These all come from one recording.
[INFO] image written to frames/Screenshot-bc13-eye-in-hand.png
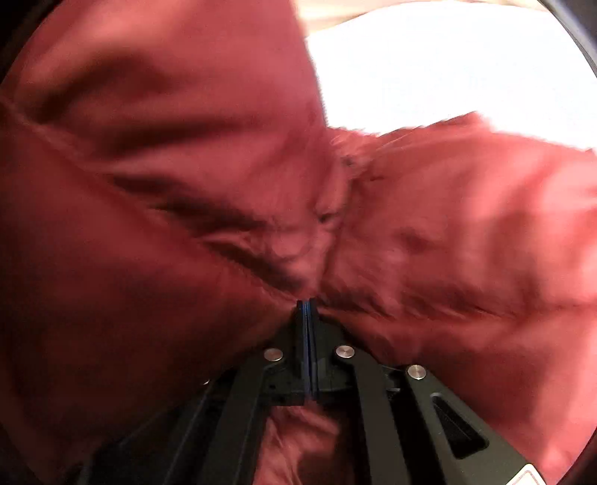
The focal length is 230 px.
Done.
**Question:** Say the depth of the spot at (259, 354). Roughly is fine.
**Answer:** I'd say 0.08 m.

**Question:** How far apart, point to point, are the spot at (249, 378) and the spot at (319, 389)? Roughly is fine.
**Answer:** 0.02 m or so.

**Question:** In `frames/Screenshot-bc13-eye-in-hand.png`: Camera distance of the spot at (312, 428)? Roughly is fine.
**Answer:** 0.07 m or so.

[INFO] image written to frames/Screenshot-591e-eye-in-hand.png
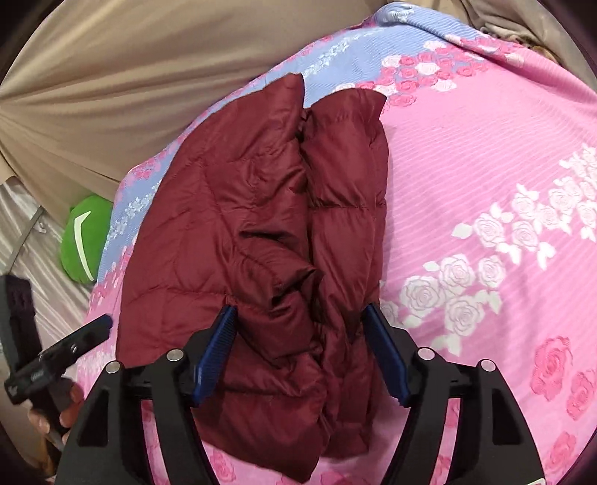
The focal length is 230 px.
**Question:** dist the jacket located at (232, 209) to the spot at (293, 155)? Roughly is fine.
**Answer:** Roughly 0.05 m in a straight line.

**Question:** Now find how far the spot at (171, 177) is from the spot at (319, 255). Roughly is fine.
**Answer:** About 0.16 m apart.

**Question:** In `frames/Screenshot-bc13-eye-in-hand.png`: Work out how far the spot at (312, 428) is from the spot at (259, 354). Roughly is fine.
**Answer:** Around 0.03 m, point to point.

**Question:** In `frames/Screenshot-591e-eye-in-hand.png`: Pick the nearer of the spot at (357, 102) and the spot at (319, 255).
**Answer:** The spot at (319, 255) is nearer the lens.

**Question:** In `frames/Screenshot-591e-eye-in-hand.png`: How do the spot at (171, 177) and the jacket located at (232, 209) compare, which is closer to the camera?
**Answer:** That would be the jacket located at (232, 209).

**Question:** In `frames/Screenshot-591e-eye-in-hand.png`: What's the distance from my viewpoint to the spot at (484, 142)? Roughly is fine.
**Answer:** The camera is 0.14 m from the spot at (484, 142).

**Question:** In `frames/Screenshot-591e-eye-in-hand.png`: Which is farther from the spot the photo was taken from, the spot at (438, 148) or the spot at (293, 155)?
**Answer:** The spot at (438, 148) is deeper.

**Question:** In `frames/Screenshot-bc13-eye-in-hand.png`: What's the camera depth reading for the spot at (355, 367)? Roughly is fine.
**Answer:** Approximately 0.07 m.

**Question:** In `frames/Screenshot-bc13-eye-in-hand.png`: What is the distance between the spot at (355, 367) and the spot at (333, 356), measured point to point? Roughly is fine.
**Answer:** Best guess: 0.01 m.

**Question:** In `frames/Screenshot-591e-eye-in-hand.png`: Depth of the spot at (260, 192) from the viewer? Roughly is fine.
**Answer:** Roughly 0.14 m from the viewpoint.

